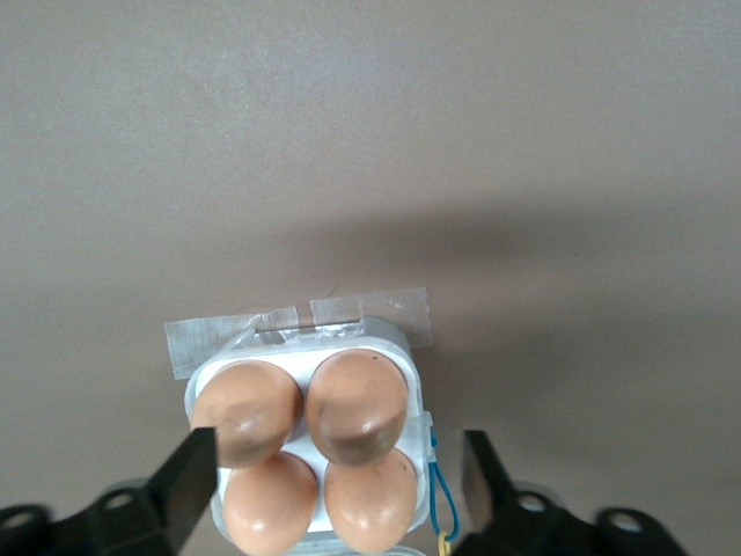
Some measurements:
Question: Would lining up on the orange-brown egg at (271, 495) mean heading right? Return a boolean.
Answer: false

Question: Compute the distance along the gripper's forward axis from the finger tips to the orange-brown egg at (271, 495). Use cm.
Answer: The orange-brown egg at (271, 495): 2.0cm.

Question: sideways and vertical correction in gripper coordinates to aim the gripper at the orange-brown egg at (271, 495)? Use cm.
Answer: Move 3.2cm to the left and 3.3cm down.

